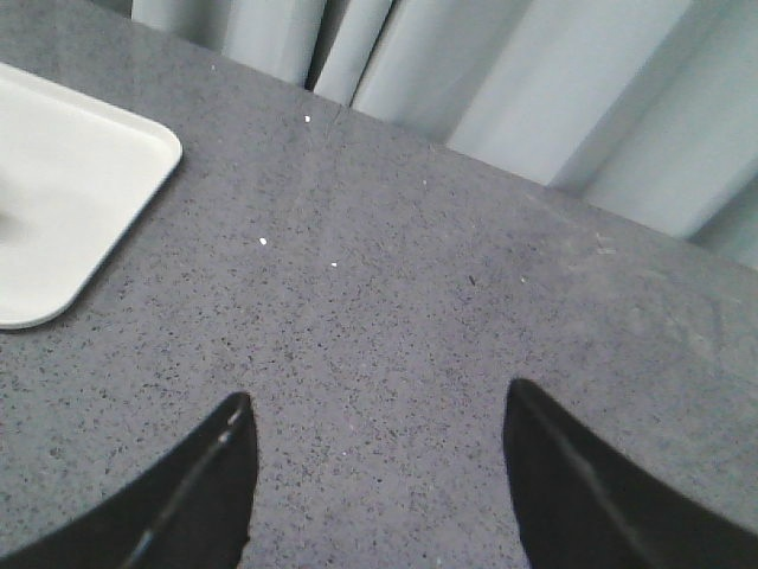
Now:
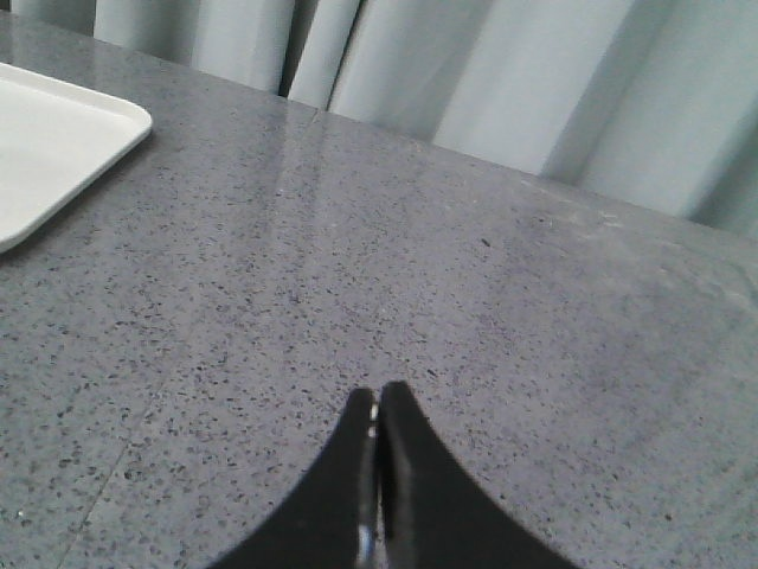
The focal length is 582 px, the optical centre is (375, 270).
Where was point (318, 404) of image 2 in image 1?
[294, 467]
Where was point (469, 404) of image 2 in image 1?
[417, 467]
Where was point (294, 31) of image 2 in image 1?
[324, 28]
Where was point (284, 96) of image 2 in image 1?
[311, 90]
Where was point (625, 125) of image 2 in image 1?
[640, 146]
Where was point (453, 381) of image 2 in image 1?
[408, 442]
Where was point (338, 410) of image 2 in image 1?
[309, 473]
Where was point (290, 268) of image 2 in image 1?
[290, 319]
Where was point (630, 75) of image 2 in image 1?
[652, 101]
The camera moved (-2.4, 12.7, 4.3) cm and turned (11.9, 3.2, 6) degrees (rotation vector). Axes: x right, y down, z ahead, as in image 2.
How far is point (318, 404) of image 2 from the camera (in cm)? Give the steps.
In image 1: (294, 467)
Lens distortion: small
Without the rotation = (294, 467) rotated by (-11.9, -3.2, -6) degrees = (281, 627)
Parallax in y = 627 - 404 = 223 px
Pixels from centre = 627 - 270 = 357 px
Depth = (focal length * move down - pixels from centre * move ahead) / parallax = (582 * 12.7 - 357 * 4.3) / 223 = (7391.4 - 1535.1) / 223 = 5856.3 / 223 = 26.3 cm
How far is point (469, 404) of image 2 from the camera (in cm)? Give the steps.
In image 1: (417, 467)
Lens distortion: small
Without the rotation = (417, 467) rotated by (-11.9, -3.2, -6) degrees = (416, 608)
Parallax in y = 608 - 404 = 204 px
Pixels from centre = 608 - 270 = 338 px
Depth = (focal length * move down - pixels from centre * move ahead) / parallax = (582 * 12.7 - 338 * 4.3) / 204 = (7391.4 - 1453.4) / 204 = 5938 / 204 = 29.1 cm
